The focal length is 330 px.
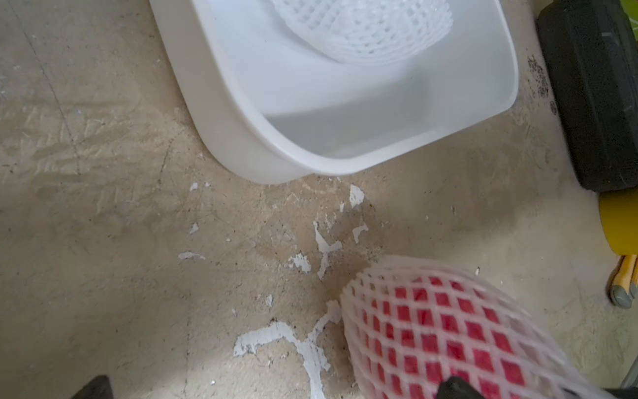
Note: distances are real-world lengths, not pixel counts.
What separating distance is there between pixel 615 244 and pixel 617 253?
21 mm

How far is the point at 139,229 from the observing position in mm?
141

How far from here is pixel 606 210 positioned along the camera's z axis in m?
0.513

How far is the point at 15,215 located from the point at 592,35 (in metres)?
0.604

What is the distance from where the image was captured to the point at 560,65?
48.9 centimetres

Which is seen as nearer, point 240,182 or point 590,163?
point 240,182

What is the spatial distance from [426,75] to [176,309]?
265mm

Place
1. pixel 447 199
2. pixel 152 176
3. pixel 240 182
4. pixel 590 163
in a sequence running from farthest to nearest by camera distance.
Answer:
1. pixel 590 163
2. pixel 447 199
3. pixel 240 182
4. pixel 152 176

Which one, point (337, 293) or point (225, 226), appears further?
point (337, 293)

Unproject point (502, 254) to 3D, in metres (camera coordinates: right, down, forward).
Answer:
(0.168, 0.049, 0.333)

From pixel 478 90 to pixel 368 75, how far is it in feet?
0.273

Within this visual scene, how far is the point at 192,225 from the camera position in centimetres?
15.7

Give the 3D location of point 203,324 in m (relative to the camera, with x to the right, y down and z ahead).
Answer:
(-0.056, 0.056, 0.151)

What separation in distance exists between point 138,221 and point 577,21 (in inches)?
22.32

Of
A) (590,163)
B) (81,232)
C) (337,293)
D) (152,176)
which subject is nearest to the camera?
(81,232)

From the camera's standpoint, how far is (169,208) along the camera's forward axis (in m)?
0.151

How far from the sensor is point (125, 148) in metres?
0.144

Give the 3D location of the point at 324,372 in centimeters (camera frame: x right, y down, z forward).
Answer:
(0.2, 9.2, 18.8)

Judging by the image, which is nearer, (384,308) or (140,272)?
(140,272)

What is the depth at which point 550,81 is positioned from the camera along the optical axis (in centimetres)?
50.4

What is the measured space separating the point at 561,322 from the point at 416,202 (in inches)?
9.55

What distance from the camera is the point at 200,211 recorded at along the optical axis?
0.161 m

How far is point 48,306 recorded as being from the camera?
115 mm
